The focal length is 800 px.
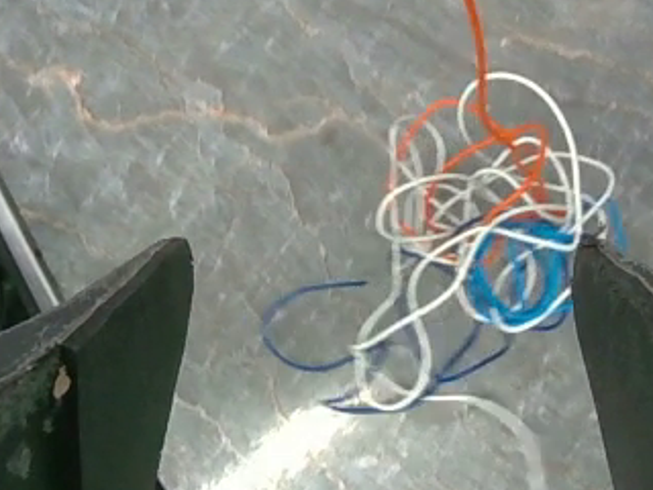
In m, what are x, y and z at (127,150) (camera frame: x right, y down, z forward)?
(-0.107, -0.052, 0.437)

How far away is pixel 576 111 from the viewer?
1.194ft

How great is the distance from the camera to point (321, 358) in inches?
14.81

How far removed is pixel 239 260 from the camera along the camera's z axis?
1.314 feet

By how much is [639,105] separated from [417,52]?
0.11 m

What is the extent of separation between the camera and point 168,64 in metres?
0.44

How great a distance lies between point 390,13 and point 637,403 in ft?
1.07

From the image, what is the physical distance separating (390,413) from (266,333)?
71mm

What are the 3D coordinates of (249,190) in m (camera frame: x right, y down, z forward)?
(-0.038, -0.028, 0.408)

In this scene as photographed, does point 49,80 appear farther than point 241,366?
Yes

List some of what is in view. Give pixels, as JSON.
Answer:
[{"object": "cables", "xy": [484, 223]}]

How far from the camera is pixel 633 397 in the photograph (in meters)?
0.11

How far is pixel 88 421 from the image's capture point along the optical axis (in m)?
0.10

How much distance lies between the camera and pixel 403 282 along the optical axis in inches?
14.64

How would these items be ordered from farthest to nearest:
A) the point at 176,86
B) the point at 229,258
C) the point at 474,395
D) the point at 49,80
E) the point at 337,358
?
the point at 49,80, the point at 176,86, the point at 229,258, the point at 337,358, the point at 474,395

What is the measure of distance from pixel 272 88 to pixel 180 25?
73 millimetres

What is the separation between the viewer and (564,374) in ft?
1.12

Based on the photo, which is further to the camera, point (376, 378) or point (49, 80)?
point (49, 80)
